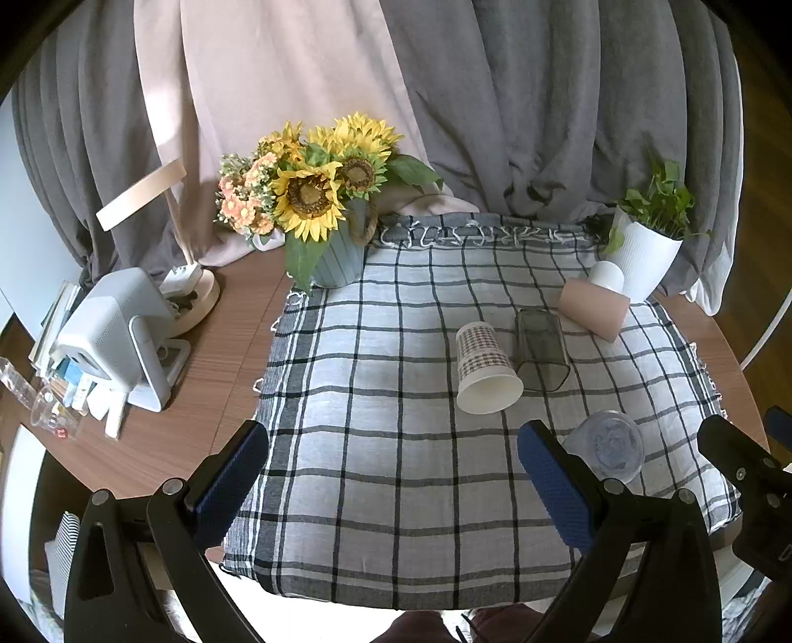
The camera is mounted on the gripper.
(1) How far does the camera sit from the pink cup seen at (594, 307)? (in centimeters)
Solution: Close to 36.5 centimeters.
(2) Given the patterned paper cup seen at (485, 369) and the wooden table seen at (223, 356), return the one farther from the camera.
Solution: The wooden table.
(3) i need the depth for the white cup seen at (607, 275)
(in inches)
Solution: Approximately 15.7 inches.
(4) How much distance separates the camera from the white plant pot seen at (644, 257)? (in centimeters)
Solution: Looks like 36.2 centimeters.
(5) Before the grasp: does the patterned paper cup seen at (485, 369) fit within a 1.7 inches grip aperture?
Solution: No.
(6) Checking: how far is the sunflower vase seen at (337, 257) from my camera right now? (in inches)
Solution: Maybe 17.9 inches.
